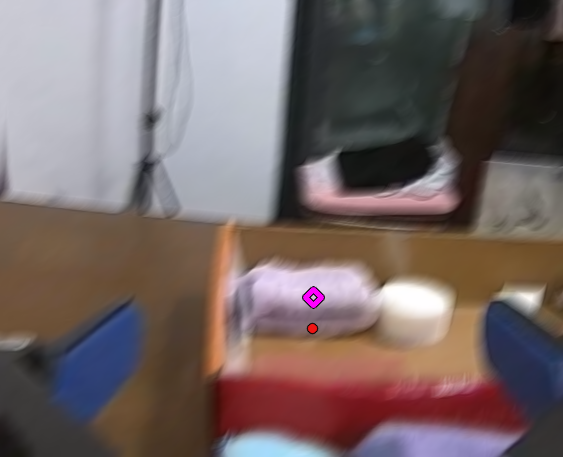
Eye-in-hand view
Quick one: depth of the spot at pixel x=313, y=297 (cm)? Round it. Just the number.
49
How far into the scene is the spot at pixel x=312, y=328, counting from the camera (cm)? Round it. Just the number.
50
